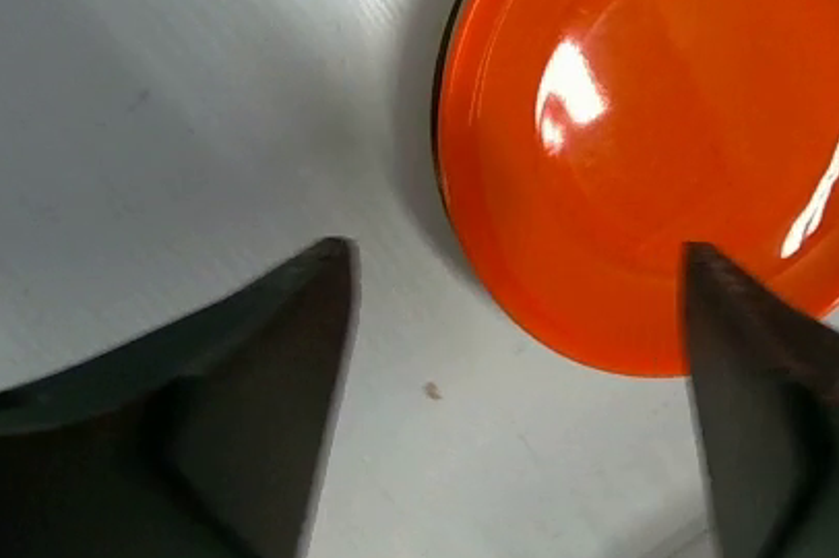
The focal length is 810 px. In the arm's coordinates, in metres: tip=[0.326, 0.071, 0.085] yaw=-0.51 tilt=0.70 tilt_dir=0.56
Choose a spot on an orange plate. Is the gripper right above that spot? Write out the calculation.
Orange plate: at (703, 36)
Going straight down, the gripper lands at: (440, 178)
Error right in the image ~ 0.079 m
Error up in the image ~ 0.029 m
Image right, in the arm's axes = (cos(yaw), sin(yaw)) = (cos(-0.51), sin(-0.51)) = (0.873, -0.488)
Image up, in the arm's axes = (-sin(yaw), cos(yaw)) = (0.488, 0.873)
Move = error right * image right + error up * image up = 0.079 * (0.873, -0.488) + 0.029 * (0.488, 0.873) = (0.083, -0.013) m
New position = tip + move = (0.326, 0.071) + (0.083, -0.013) = (0.409, 0.058) m
Distance to move = sqrt(0.083**2 + (-0.013)**2) = 0.084 m
Lined up (within 0.02 m)? 0.084 >= 0.02, so no
